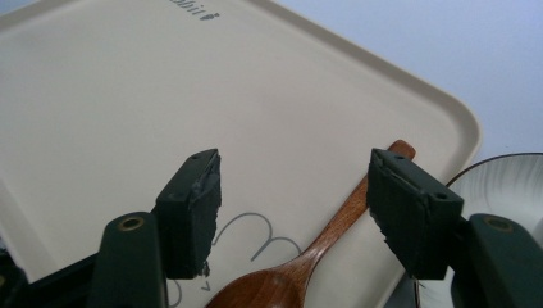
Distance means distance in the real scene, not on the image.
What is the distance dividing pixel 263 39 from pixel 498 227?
0.234 meters

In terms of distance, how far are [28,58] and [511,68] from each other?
42.0 cm

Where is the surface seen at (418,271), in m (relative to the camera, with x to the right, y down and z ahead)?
(0.039, 0.031, 0.074)

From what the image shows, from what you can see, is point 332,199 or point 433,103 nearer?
point 332,199

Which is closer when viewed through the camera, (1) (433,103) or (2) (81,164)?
(2) (81,164)

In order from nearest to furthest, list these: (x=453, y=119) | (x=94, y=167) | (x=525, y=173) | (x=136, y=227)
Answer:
1. (x=136, y=227)
2. (x=525, y=173)
3. (x=94, y=167)
4. (x=453, y=119)

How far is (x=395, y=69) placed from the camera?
223 millimetres

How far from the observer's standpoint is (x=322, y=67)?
0.235m

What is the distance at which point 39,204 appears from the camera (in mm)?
170

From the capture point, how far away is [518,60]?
24.8 cm

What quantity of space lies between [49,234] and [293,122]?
167 mm

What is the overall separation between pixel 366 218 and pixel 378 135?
0.211 feet

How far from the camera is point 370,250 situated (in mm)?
157

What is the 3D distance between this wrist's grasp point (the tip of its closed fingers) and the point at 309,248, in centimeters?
5.7

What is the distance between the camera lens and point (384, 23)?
274 mm

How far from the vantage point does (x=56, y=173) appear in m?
0.181

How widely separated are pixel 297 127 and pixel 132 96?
131 millimetres

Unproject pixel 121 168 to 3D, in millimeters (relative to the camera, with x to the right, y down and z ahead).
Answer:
(-99, 10, 184)

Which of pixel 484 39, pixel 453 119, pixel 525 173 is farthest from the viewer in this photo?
pixel 484 39

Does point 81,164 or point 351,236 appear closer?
point 351,236

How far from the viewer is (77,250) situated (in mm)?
156

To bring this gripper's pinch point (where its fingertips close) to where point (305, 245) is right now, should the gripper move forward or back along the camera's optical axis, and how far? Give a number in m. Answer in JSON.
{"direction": "forward", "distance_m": 0.046}

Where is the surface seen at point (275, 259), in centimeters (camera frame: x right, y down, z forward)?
(0.3, 5.9, 15.5)

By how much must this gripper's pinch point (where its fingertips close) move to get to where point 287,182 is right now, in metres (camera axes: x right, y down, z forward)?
(0.002, 0.012, 0.067)

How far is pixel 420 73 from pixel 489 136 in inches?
2.88

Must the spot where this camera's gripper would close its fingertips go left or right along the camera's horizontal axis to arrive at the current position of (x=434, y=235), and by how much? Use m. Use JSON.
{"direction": "right", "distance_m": 0.033}

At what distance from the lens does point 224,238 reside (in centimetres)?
16.0
